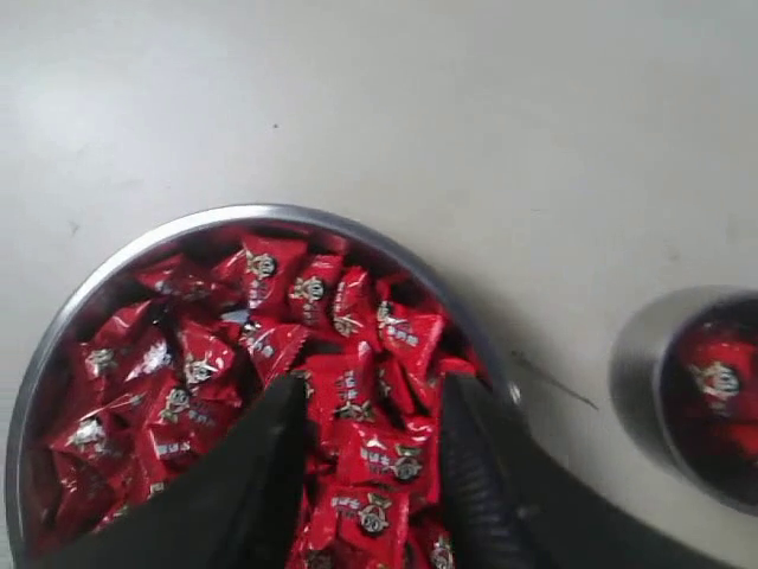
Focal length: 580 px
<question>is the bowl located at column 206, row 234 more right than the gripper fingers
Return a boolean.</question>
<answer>false</answer>
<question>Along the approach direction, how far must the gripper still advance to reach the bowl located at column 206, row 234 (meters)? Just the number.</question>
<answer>0.152</answer>
